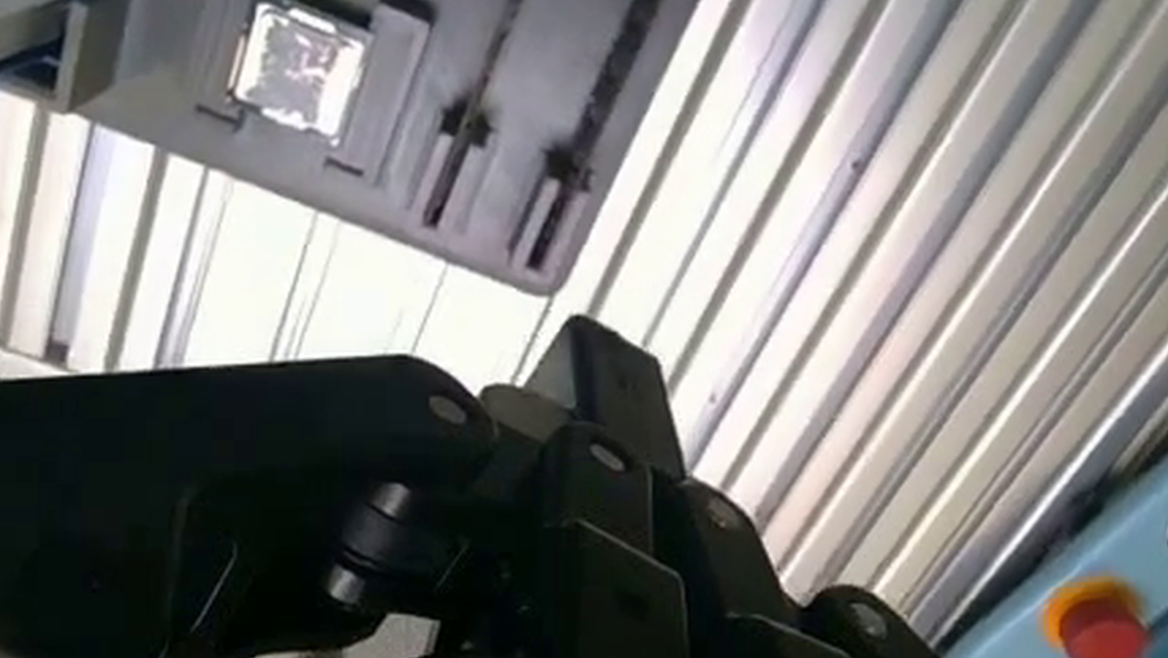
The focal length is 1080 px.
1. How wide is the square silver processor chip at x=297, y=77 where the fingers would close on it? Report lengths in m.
0.035 metres
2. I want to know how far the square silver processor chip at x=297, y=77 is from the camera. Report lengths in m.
0.327 metres
